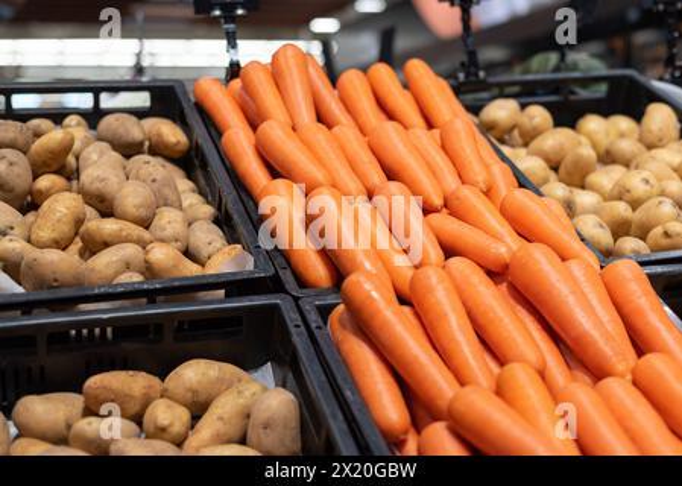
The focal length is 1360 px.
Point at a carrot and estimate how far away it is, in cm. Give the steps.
Pixel: (400, 342)
Edge pixels: (348, 277), (447, 412)
Span in the image = √((447 − 348)² + (412 − 277)²) = 167 px
True span ≈ 16.1 cm
Depth = focal length × true span ÷ span in the image = 1360 × 16.1 ÷ 167 = 131.1 cm
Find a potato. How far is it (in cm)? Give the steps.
Pixel: (201, 383)
Edge pixels: (164, 394), (246, 372)
Span in the image = √((246 − 164)² + (394 − 372)²) = 85 px
True span ≈ 8.4 cm
Depth = focal length × true span ÷ span in the image = 1360 × 8.4 ÷ 85 = 134.4 cm
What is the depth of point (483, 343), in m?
1.363
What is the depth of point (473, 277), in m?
1.385
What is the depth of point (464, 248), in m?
1.484
